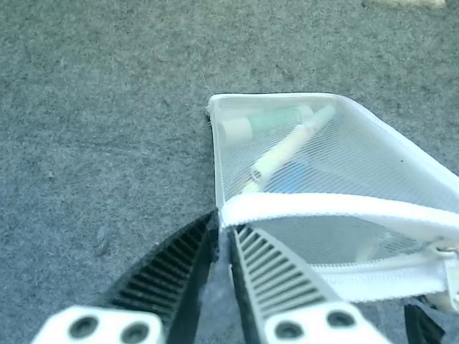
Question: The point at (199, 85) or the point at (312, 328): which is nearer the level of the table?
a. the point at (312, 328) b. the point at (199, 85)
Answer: b.

